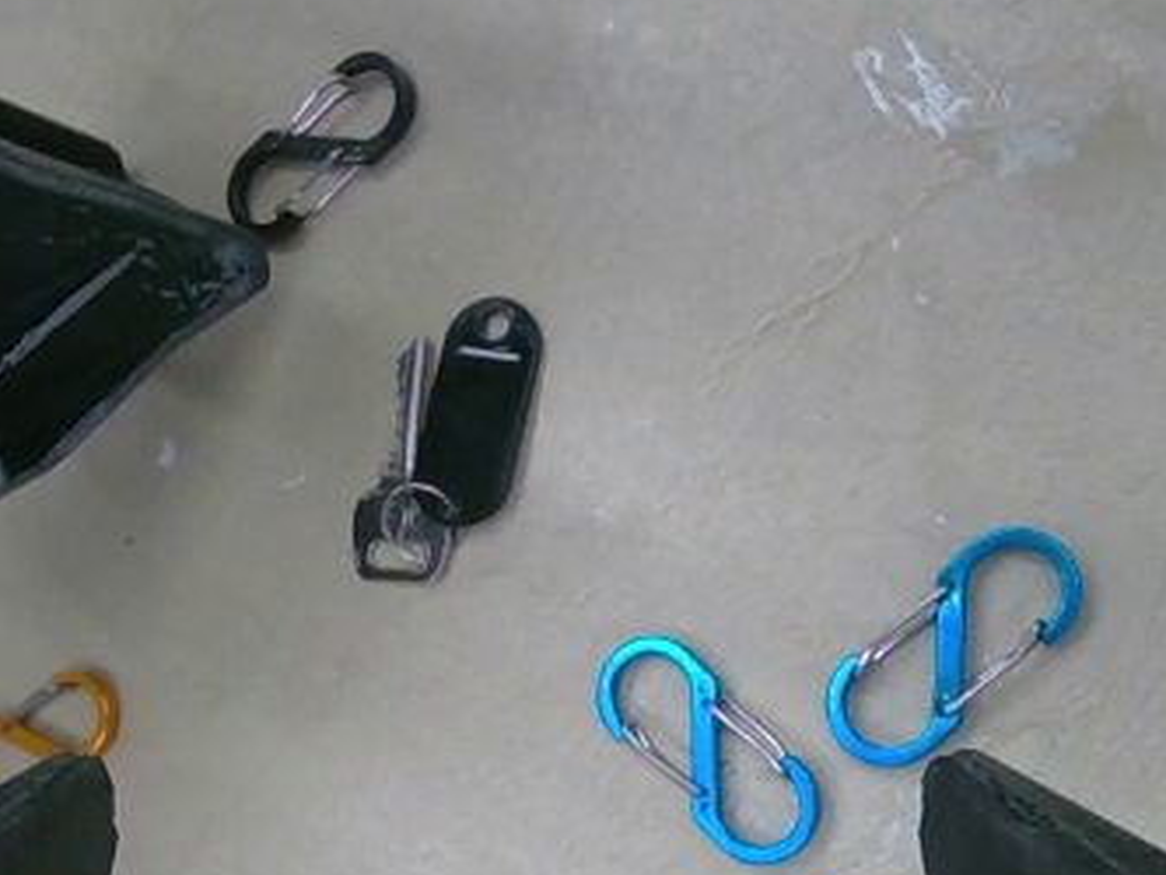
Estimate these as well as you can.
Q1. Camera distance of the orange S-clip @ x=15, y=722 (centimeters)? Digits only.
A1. 34.0

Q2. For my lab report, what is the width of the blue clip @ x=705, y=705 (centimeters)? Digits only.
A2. 1.9

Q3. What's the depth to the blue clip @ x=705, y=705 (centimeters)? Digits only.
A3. 26.3

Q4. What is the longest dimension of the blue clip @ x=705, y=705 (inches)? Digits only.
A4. 2.0

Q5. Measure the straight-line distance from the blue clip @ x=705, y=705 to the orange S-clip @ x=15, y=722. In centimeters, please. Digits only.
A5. 17.8

